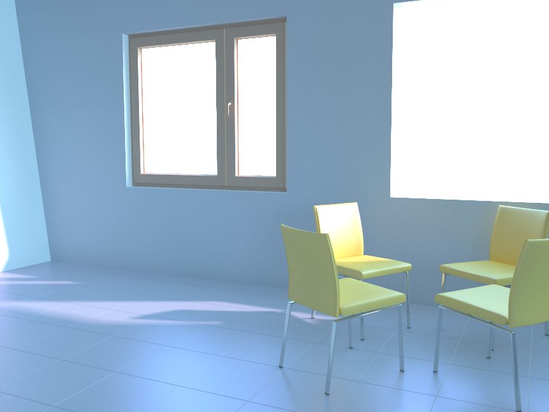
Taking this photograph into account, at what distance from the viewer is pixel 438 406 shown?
92.4 inches

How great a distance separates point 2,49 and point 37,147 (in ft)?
2.96

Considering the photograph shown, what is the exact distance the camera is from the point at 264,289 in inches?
164

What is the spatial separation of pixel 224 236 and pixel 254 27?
1588 millimetres

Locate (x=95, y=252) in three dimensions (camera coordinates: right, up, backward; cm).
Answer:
(-157, -41, -496)

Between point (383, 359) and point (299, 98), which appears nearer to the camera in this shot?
point (383, 359)

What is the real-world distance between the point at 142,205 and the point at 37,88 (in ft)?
5.03

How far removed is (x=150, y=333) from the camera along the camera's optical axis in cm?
323

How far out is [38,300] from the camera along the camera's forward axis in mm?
3891

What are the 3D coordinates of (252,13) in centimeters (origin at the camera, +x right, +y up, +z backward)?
(-16, 141, -409)

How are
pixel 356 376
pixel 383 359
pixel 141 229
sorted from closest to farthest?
pixel 356 376, pixel 383 359, pixel 141 229

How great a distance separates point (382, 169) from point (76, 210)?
277 centimetres

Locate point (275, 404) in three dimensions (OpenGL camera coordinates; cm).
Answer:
(0, -82, -236)

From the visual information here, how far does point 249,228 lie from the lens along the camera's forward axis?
4.29 m

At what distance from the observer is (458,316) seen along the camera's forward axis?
3.54 meters

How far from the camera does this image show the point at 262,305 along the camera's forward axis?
149 inches

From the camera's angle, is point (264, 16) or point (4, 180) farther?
point (4, 180)

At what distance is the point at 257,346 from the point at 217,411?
0.74 metres

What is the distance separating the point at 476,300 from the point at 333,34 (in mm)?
2120

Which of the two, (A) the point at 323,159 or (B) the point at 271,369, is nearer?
(B) the point at 271,369

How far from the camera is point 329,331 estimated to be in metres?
3.26

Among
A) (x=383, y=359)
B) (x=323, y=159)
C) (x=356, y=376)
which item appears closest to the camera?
(x=356, y=376)

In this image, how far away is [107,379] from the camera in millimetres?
2598
